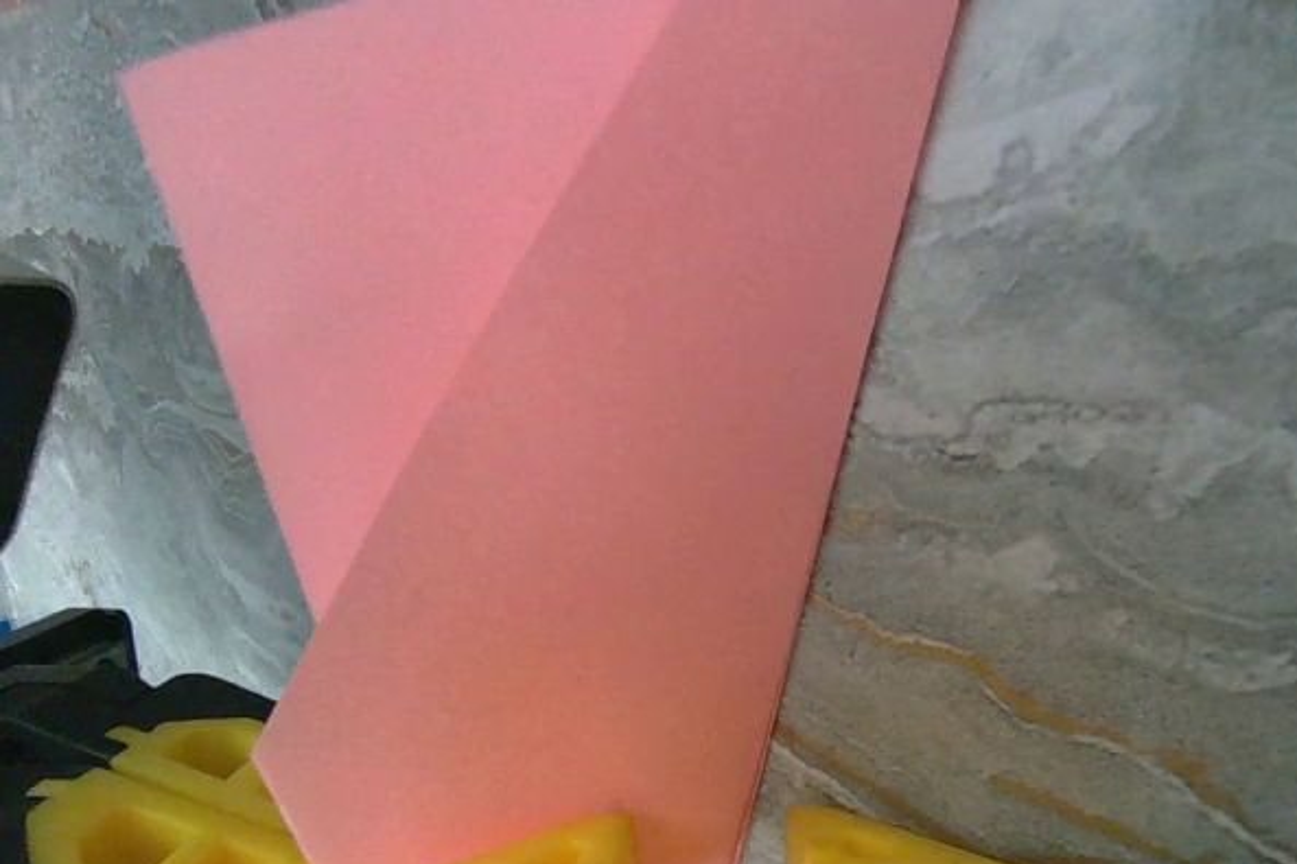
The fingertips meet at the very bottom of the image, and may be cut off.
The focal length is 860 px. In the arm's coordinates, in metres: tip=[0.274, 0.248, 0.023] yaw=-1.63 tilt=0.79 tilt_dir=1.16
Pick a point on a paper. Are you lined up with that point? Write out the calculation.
Paper: pixel (552, 644)
Going straight down, the gripper lands at: (749, 826)
Offset right in the picture ≈ -0.020 m
Offset up in the picture ≈ 0.021 m
Picture right, in the arm's axes = (cos(yaw), sin(yaw)) = (cos(-1.63), sin(-1.63)) = (-0.059, -0.998)
Picture up, in the arm's axes = (-sin(yaw), cos(yaw)) = (0.998, -0.059)
Move = offset right × picture right + offset up × picture up = -0.020 × (-0.059, -0.998) + 0.021 × (0.998, -0.059) = (0.022, 0.019) m
Goal = tip + move = (0.274, 0.248) + (0.022, 0.019) = (0.296, 0.267) m
Length of the move = √(0.022² + 0.019²) = 0.029 m
Lined up (within 0.02 m)? 0.029 ≥ 0.02, so no
